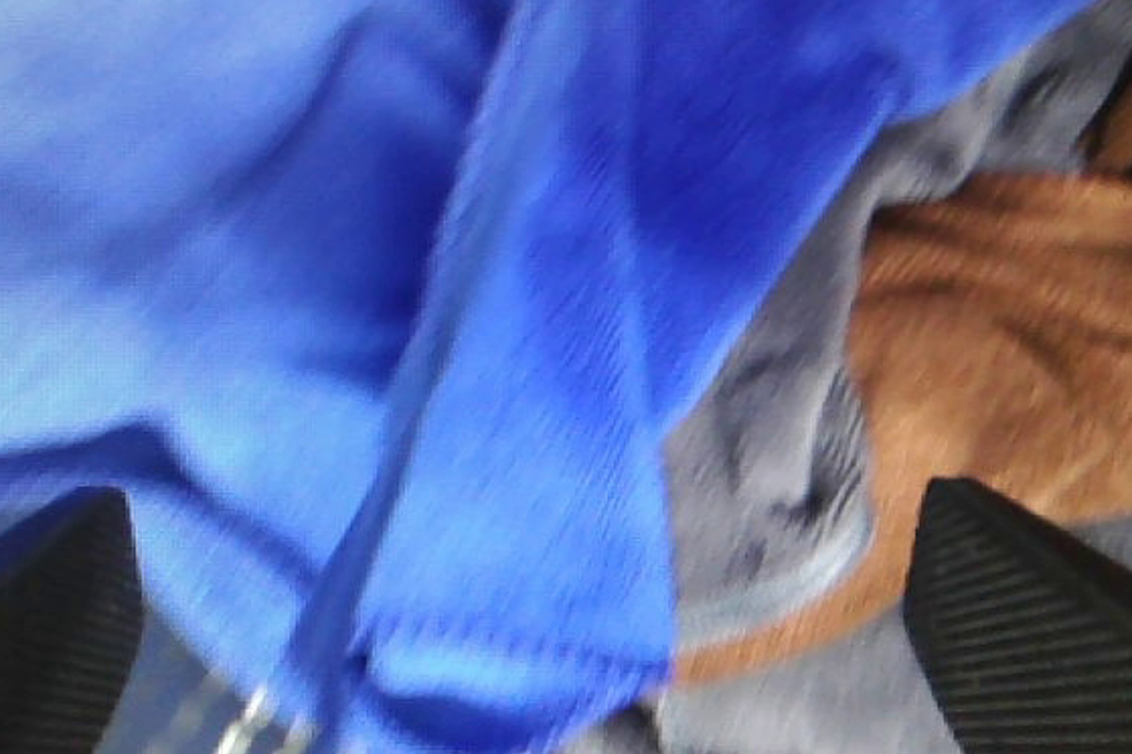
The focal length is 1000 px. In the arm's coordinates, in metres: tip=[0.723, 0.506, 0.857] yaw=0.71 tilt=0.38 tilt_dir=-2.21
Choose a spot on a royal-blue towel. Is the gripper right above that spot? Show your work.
Royal-blue towel: at (284, 175)
Spot straight below the gripper: (618, 386)
Offset right in the image ≈ -0.056 m
Offset up in the image ≈ 0.028 m
Image right, in the arm's axes = (cos(yaw), sin(yaw)) = (cos(0.71), sin(0.71)) = (0.758, 0.652)
Image up, in the arm's axes = (-sin(yaw), cos(yaw)) = (-0.652, 0.758)
Move = offset right × image right + offset up × image up = -0.056 × (0.758, 0.652) + 0.028 × (-0.652, 0.758) = (-0.061, -0.015) m
Target = tip + move = (0.723, 0.506) + (-0.061, -0.015) = (0.662, 0.491) m
Distance to move = √((-0.061)² + (-0.015)²) = 0.063 m
Lined up (within 0.02 m)? 0.063 ≥ 0.02, so no
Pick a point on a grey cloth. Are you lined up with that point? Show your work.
Grey cloth: at (790, 438)
Spot straight below the gripper: (618, 386)
Offset right in the image ≈ 0.027 m
Offset up in the image ≈ -0.014 m
Image right, in the arm's axes = (cos(yaw), sin(yaw)) = (cos(0.71), sin(0.71)) = (0.758, 0.652)
Image up, in the arm's axes = (-sin(yaw), cos(yaw)) = (-0.652, 0.758)
Move = offset right × image right + offset up × image up = 0.027 × (0.758, 0.652) + (-0.014) × (-0.652, 0.758) = (0.030, 0.007) m
Target = tip + move = (0.723, 0.506) + (0.030, 0.007) = (0.753, 0.513) m
Distance to move = √(0.030² + 0.007²) = 0.031 m
Lined up (within 0.02 m)? 0.031 ≥ 0.02, so no
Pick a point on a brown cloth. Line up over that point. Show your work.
Brown cloth: at (1013, 337)
Spot straight below the gripper: (618, 386)
Offset right in the image ≈ 0.057 m
Offset up in the image ≈ 0.005 m
Image right, in the arm's axes = (cos(yaw), sin(yaw)) = (cos(0.71), sin(0.71)) = (0.758, 0.652)
Image up, in the arm's axes = (-sin(yaw), cos(yaw)) = (-0.652, 0.758)
Move = offset right × image right + offset up × image up = 0.057 × (0.758, 0.652) + 0.005 × (-0.652, 0.758) = (0.040, 0.041) m
Target = tip + move = (0.723, 0.506) + (0.040, 0.041) = (0.763, 0.547) m
Distance to move = √(0.040² + 0.041²) = 0.057 m
Lined up before moving (within 0.02 m)? 0.057 ≥ 0.02, so no
